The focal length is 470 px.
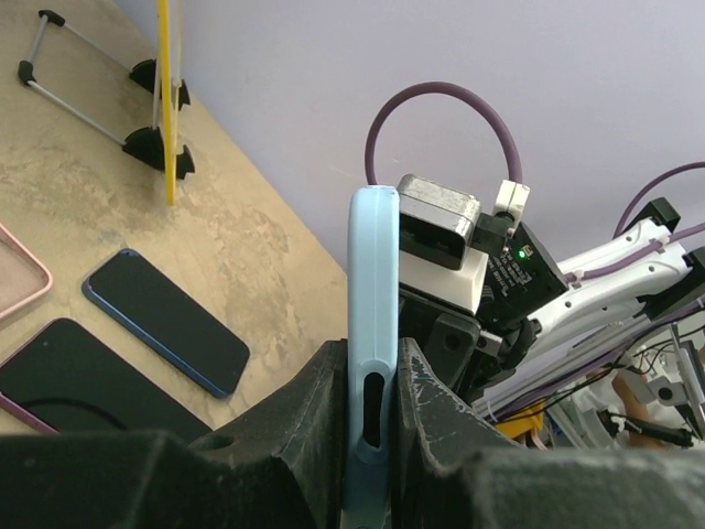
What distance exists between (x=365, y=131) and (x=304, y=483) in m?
0.693

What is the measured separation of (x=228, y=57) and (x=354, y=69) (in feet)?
0.624

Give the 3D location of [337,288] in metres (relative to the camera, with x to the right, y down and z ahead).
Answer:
(-0.021, 0.036, 0.725)

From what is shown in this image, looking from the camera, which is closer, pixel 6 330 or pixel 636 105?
pixel 6 330

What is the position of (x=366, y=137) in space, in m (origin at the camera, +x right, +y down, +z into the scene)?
(0.023, -0.194, 0.727)

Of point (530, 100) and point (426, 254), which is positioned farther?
point (530, 100)

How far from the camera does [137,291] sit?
40.3 centimetres

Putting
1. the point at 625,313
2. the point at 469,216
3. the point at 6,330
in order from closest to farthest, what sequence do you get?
the point at 469,216
the point at 6,330
the point at 625,313

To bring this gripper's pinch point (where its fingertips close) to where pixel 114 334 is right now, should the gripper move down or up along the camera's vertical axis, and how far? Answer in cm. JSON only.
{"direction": "down", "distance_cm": 2.6}

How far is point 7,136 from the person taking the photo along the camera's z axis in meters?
0.406

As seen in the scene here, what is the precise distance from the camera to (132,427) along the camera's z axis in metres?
0.329

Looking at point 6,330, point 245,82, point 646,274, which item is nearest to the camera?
point 6,330

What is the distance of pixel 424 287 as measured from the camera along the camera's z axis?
24.7 centimetres

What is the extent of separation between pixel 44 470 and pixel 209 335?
1.390ft

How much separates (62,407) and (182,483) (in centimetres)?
31.3

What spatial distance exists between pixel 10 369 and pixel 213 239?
273 mm

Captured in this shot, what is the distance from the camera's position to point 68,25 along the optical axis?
1.848ft

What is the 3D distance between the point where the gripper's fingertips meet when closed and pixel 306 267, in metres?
0.545

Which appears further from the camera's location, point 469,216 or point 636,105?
point 636,105

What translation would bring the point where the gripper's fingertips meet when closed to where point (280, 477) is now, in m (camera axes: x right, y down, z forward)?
(-0.016, 0.001, -0.087)

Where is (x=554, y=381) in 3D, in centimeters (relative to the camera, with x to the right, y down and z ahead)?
(33.5, 19.4, 75.3)

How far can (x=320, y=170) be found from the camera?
0.760m

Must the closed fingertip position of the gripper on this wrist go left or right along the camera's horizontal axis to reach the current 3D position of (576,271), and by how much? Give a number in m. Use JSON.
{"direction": "right", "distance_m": 0.193}

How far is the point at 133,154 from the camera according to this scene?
0.517 meters

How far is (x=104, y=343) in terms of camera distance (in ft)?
1.188

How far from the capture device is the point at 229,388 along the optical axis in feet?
1.368

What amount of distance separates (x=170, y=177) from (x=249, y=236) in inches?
6.93
